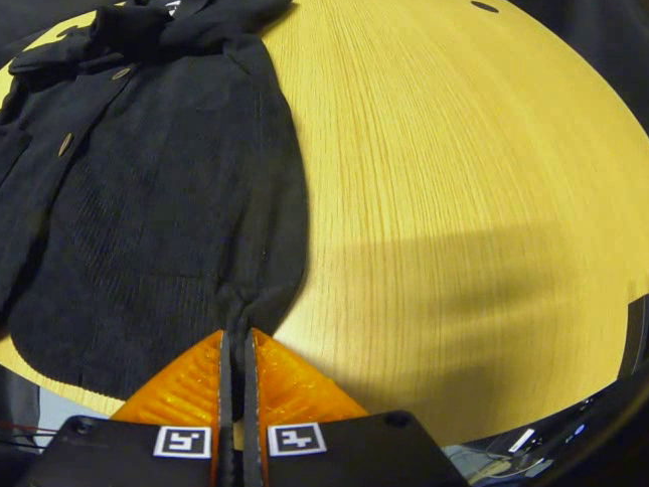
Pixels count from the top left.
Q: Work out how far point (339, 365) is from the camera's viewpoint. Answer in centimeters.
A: 14.3
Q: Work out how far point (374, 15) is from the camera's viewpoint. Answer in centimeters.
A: 34.9
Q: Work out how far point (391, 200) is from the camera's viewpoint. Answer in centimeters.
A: 18.9
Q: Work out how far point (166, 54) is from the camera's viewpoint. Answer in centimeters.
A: 24.5
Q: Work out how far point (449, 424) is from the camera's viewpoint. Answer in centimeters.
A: 13.0
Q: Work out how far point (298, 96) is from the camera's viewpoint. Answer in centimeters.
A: 23.7
